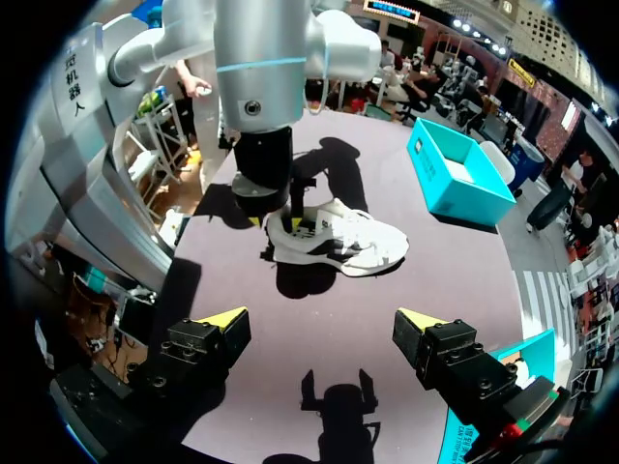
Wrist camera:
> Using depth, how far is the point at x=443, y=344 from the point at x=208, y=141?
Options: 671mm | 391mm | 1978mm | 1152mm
1152mm
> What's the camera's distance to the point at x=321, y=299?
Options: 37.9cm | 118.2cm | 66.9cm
37.9cm
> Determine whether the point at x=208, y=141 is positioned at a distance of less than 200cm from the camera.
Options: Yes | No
Yes
